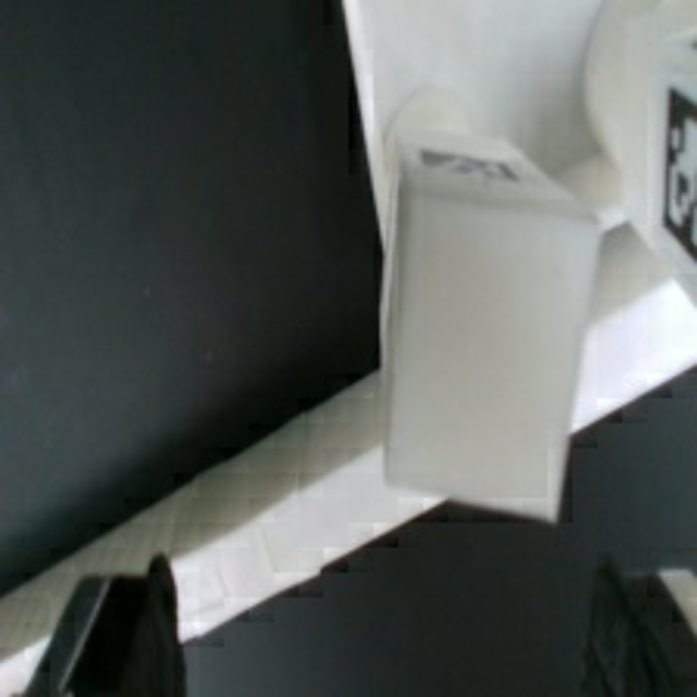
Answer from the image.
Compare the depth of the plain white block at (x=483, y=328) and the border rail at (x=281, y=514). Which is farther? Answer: The border rail is the farther one.
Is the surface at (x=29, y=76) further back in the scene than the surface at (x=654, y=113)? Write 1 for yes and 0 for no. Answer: 1
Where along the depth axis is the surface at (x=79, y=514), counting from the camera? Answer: About 21.2 cm from the camera.
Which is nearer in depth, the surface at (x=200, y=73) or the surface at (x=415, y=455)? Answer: The surface at (x=415, y=455), it seems.
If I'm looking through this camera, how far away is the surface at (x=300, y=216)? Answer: Roughly 17.8 cm from the viewpoint.
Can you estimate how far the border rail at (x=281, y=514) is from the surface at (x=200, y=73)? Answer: Around 9.0 cm.
